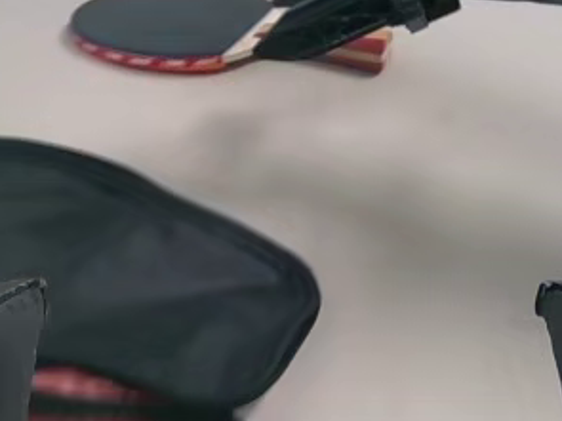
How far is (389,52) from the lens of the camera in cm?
55.5

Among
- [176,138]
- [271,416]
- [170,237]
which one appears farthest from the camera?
[176,138]

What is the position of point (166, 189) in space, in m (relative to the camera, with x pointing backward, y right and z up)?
(-0.394, -0.060, 0.011)

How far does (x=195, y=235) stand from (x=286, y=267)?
50 mm

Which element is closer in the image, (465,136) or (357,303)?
(357,303)

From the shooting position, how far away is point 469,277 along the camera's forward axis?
348 mm

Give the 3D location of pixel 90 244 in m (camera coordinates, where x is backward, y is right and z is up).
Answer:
(-0.351, -0.090, -0.016)

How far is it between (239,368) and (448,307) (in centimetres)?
10.3

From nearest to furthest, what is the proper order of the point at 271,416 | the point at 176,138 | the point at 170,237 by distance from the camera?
1. the point at 271,416
2. the point at 170,237
3. the point at 176,138

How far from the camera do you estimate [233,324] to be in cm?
30.3

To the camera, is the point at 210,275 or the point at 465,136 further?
the point at 465,136

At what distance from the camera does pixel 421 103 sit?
490 mm

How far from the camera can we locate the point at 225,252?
35.2cm

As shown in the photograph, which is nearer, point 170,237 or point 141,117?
point 170,237

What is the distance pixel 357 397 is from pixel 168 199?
6.06 inches

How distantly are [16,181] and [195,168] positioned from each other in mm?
98

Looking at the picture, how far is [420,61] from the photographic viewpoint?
21.49 inches

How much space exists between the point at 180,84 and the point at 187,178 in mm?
126

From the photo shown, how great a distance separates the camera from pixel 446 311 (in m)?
0.329

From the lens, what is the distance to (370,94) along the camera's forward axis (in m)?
0.501

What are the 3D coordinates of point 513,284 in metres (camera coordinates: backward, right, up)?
(-0.345, 0.104, -0.034)

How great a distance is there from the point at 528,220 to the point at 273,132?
0.516ft

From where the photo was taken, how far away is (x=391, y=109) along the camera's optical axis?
484 mm
